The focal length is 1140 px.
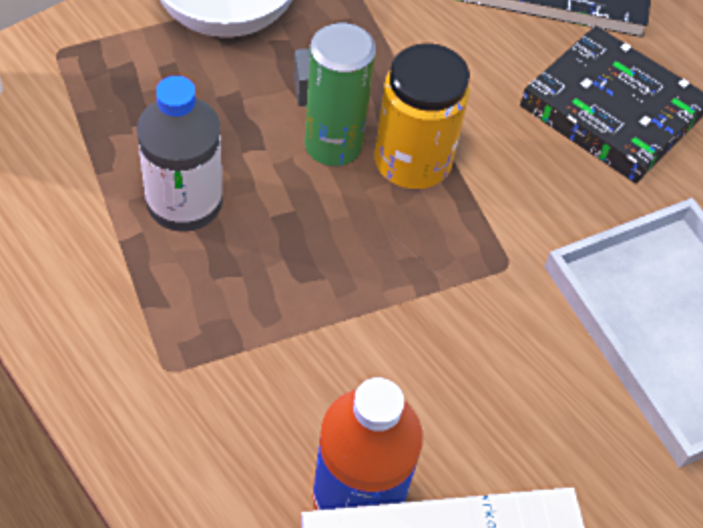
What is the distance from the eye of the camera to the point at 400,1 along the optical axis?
3.748 feet

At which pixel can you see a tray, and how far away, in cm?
(689, 332), 95.7 cm

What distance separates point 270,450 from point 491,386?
0.604ft

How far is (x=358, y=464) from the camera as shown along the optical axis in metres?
0.738

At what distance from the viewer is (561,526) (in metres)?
0.762

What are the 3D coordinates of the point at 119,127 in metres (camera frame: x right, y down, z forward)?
(-0.213, -0.125, 1.031)

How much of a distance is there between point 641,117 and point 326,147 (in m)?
0.287

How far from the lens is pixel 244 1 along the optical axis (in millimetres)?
1122

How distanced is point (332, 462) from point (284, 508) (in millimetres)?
122

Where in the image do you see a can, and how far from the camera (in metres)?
(338, 93), 0.936 metres

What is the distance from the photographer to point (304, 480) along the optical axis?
2.833 feet

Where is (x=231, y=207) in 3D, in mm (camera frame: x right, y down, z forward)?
(-104, -49, 992)

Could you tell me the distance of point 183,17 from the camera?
1.048m

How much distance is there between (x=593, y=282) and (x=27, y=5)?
31.79 inches

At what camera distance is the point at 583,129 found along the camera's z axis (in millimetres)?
1038

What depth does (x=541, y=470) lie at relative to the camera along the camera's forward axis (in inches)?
34.80
